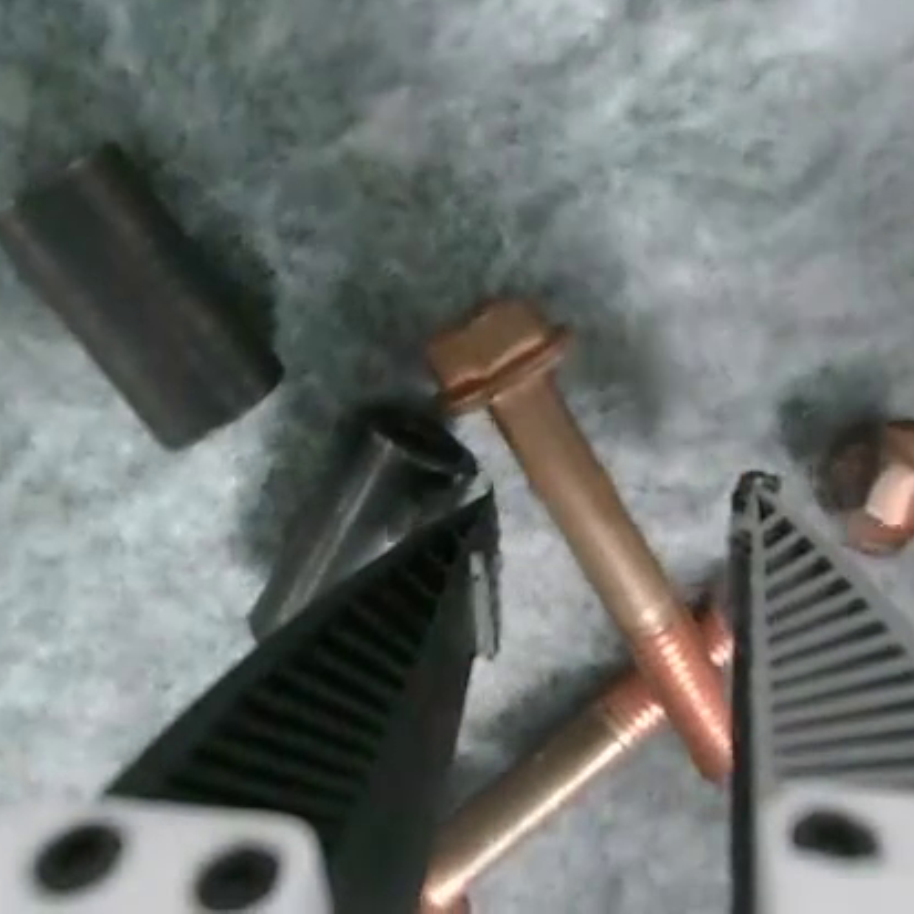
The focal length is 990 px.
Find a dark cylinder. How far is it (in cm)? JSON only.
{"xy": [89, 237], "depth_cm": 11.1}
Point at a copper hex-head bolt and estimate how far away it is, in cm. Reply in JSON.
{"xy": [886, 472], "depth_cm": 12.9}
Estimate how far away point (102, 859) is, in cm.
7.3
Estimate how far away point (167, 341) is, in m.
0.114
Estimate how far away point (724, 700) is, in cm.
14.0
